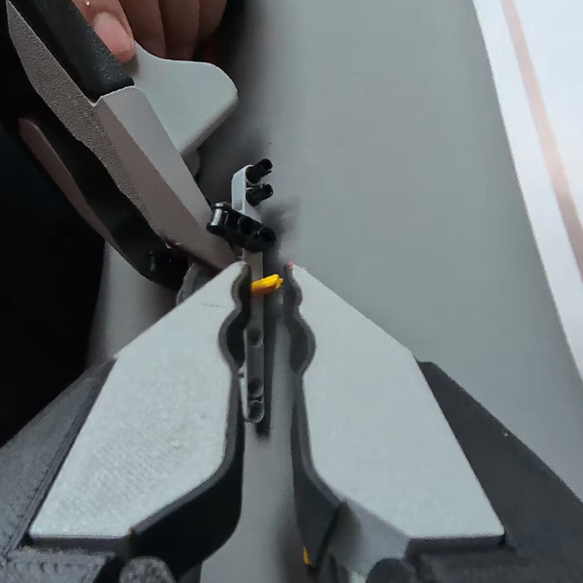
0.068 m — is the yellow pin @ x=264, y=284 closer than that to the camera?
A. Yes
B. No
B

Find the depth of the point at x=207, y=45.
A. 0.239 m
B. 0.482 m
A

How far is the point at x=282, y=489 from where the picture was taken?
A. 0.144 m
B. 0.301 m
A

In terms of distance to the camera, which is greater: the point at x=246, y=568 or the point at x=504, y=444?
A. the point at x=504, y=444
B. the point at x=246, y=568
B

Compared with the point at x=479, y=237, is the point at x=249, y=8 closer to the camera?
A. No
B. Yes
A

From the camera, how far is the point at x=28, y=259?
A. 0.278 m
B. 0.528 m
A

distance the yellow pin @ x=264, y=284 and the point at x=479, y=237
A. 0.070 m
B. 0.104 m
A

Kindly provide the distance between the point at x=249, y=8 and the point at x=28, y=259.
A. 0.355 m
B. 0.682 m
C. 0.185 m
C

